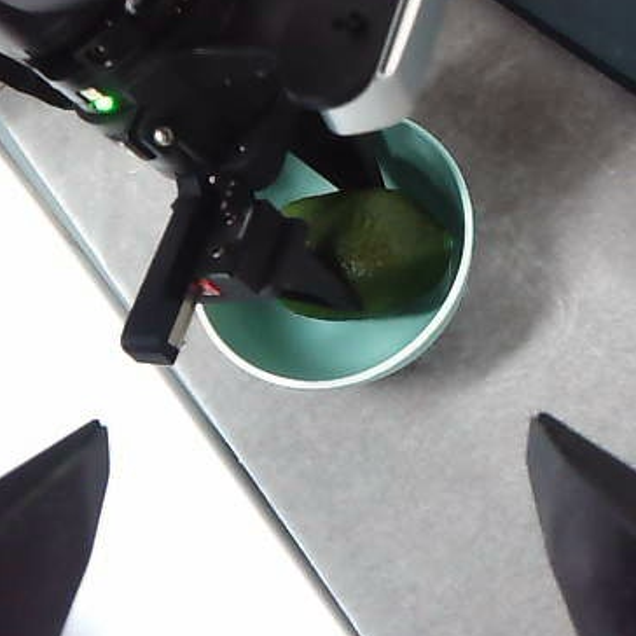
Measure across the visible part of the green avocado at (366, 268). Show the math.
Physical size ~ 5.2 cm
Edges: (366, 189), (366, 317)
Apparent size = 317 - 189 = 128 px
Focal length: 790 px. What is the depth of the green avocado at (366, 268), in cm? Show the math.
Distance = focal length * physical size / apparent size = 790 * 5.2 / 128 = 32.1 cm
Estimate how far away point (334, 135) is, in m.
0.290
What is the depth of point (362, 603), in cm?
31.8
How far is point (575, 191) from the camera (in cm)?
34.3
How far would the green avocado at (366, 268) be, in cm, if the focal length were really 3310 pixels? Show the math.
Distance = focal length * physical size / apparent size = 3310 * 5.2 / 128 = 134.5 cm
